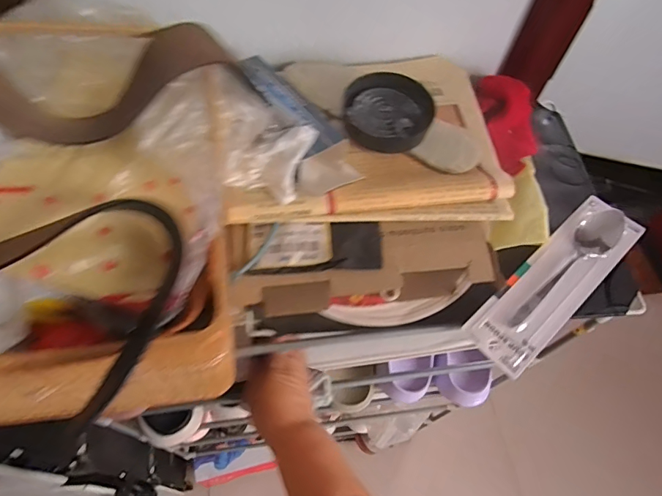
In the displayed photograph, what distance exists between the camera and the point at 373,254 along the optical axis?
15.55 inches

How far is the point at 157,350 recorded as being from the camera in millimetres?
264

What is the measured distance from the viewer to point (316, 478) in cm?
36.4

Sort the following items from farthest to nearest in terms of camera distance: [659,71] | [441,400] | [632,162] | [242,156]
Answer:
[632,162]
[659,71]
[441,400]
[242,156]

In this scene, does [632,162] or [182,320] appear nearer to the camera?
[182,320]

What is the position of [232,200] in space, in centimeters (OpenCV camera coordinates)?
(-9.0, -4.3, 39.3)

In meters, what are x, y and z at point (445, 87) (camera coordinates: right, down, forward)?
(0.130, -0.183, 0.497)

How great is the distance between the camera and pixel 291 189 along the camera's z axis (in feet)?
1.277

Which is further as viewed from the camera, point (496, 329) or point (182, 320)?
point (496, 329)

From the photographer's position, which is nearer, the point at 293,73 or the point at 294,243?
the point at 294,243

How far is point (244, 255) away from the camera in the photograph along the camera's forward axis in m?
0.397

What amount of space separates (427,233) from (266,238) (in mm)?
151

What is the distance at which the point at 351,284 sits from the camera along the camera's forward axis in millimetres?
391

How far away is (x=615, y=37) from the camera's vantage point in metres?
1.784

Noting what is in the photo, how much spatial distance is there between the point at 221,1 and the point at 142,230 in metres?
0.412

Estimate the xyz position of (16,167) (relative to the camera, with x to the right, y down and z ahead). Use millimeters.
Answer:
(-198, -51, 268)

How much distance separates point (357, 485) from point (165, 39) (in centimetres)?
37.4

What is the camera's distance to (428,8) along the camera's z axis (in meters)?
0.548

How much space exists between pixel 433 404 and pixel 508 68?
2.103 ft

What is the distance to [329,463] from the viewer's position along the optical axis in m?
0.371

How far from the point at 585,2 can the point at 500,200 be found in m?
0.261

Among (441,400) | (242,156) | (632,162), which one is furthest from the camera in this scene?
(632,162)

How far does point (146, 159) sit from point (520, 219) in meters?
0.374
